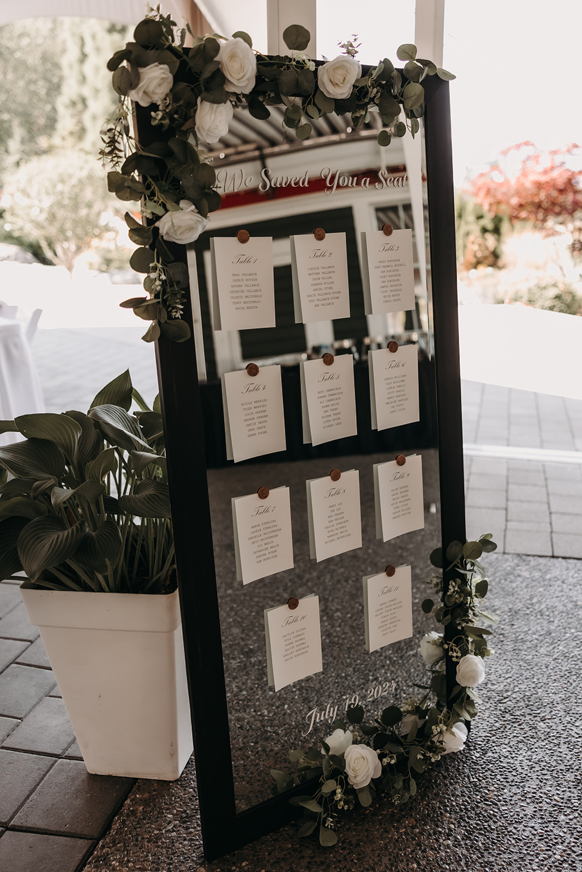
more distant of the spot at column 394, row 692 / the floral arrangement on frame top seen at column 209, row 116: the spot at column 394, row 692
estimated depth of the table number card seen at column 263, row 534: 1.77 metres
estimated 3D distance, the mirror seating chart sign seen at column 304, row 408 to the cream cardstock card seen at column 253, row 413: 0.12 metres
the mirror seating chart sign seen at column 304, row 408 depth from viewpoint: 1.78 metres
